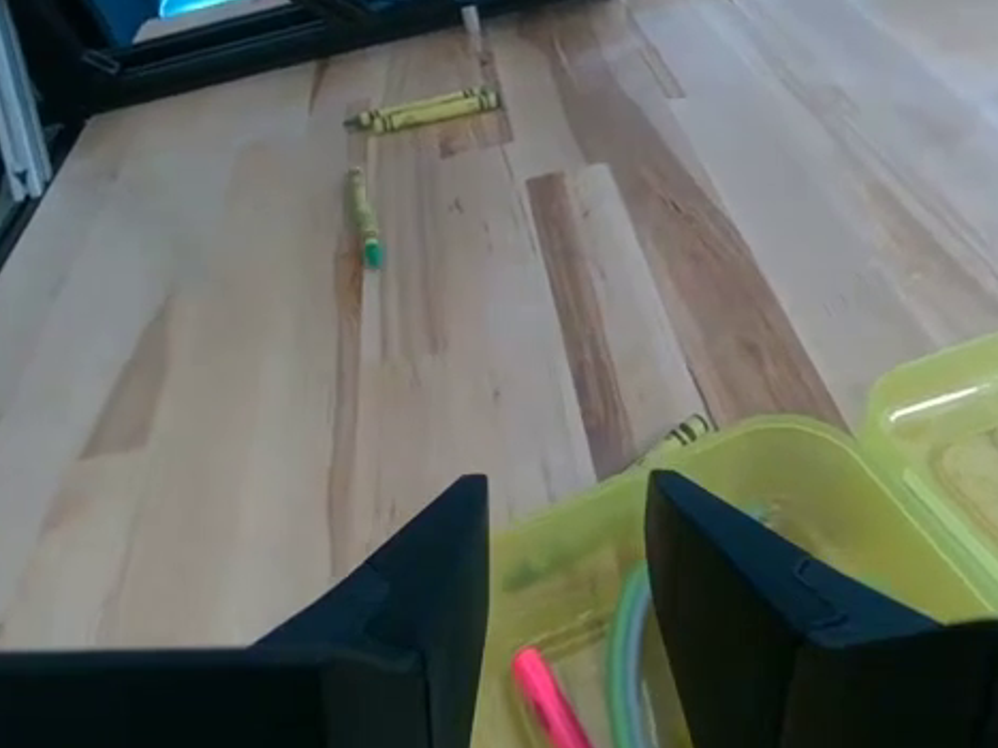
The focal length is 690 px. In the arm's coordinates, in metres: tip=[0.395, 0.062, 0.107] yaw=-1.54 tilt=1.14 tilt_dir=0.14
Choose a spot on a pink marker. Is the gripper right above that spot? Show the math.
Pink marker: pixel (535, 678)
Spot straight below the gripper: (628, 722)
Gap right in the image: about -0.025 m
Gap up in the image: about 0.012 m
Image right, in the arm's axes = (cos(yaw), sin(yaw)) = (cos(-1.54), sin(-1.54)) = (0.031, -1.000)
Image up, in the arm's axes = (-sin(yaw), cos(yaw)) = (1.000, 0.031)
Move = gap right * image right + gap up * image up = -0.025 * (0.031, -1.000) + 0.012 * (1.000, 0.031) = (0.011, 0.025) m
Goal = tip + move = (0.395, 0.062) + (0.011, 0.025) = (0.406, 0.087) m
Length of the move = sqrt(0.011^2 + 0.025^2) = 0.027 m
Lined up (within 0.02 m)? 0.027 >= 0.02, so no
